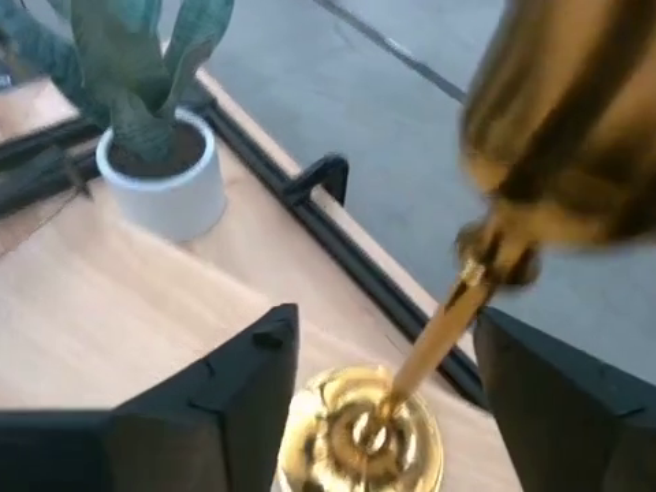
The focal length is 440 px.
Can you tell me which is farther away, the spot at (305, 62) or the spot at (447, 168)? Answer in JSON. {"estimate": "spot at (305, 62)"}
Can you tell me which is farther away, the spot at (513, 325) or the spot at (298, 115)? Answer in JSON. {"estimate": "spot at (298, 115)"}
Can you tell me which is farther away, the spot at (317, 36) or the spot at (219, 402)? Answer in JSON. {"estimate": "spot at (317, 36)"}
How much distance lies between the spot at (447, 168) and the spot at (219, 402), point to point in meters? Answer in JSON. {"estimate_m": 1.8}
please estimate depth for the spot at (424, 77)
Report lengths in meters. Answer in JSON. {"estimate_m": 2.1}
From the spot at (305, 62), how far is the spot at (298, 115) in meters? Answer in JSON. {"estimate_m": 0.4}
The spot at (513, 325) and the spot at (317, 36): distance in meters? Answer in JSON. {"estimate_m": 2.4}
